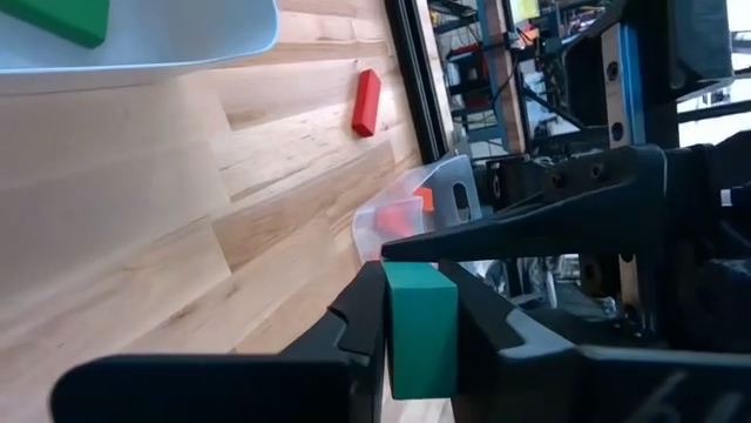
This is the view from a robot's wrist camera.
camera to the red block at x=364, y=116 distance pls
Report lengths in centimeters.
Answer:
40.7 cm
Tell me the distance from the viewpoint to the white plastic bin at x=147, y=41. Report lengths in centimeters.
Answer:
21.9 cm
